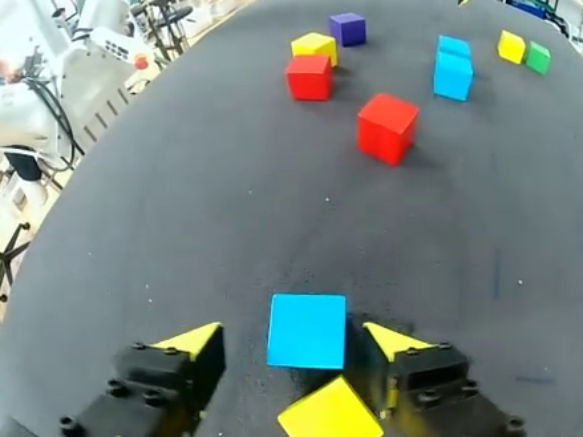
1. Can I get the width of the blue cube seen at 307,336? Answer in cm. Round it.
around 3 cm
2. Estimate depth: the yellow cube seen at 310,44. Answer in cm. Round it.
around 21 cm
3. Looking at this photo, what's the depth of the purple cube seen at 348,27? Answer in cm. Round it.
around 24 cm
